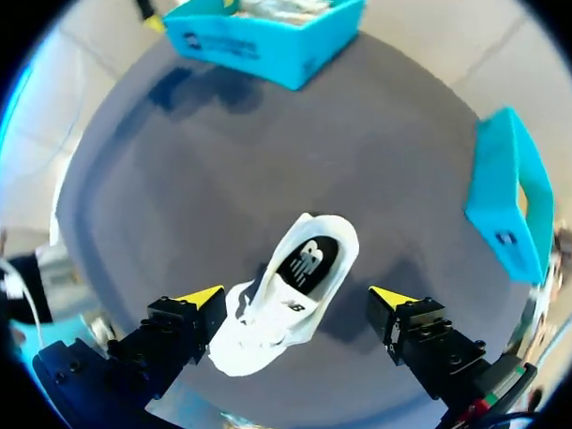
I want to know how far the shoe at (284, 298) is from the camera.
7.4 inches
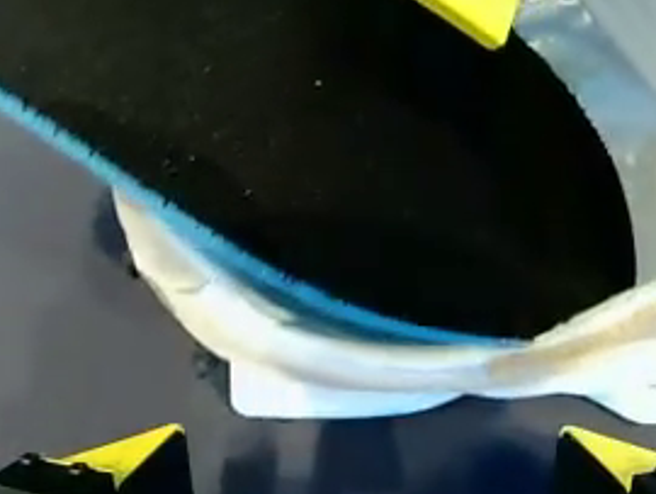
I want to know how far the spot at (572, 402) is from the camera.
6.7 inches
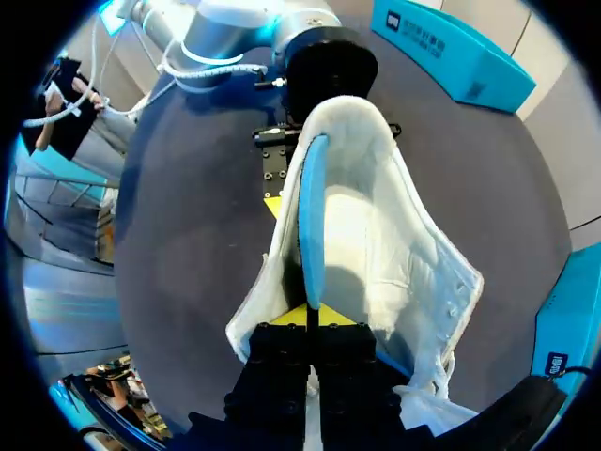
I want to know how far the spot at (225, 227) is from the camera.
7.7 inches
